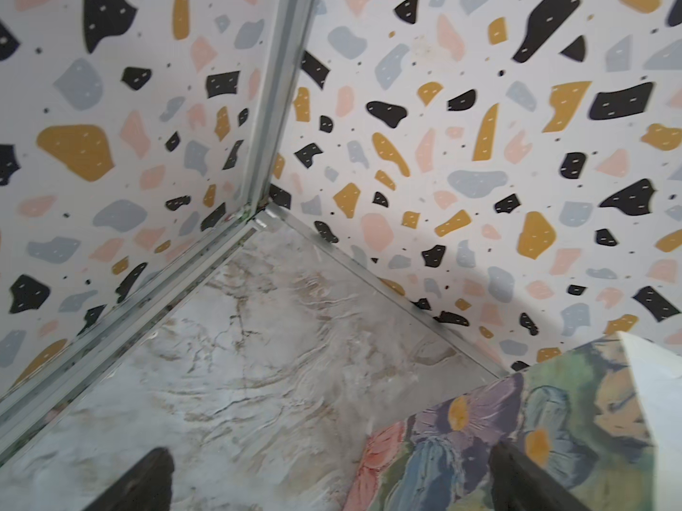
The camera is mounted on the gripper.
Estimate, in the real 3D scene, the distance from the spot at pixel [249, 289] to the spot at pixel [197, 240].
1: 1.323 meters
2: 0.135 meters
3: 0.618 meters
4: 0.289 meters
2: 0.135 meters
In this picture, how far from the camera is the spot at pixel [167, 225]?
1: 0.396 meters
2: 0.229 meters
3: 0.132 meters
1: 0.396 meters
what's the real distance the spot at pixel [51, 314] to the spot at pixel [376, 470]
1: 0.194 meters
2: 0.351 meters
2: 0.351 meters
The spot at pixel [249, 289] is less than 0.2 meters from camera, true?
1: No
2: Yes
1: No
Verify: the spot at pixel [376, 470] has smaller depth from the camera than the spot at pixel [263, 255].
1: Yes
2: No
1: Yes
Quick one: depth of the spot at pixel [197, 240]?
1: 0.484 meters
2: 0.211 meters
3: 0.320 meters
1: 0.484 meters
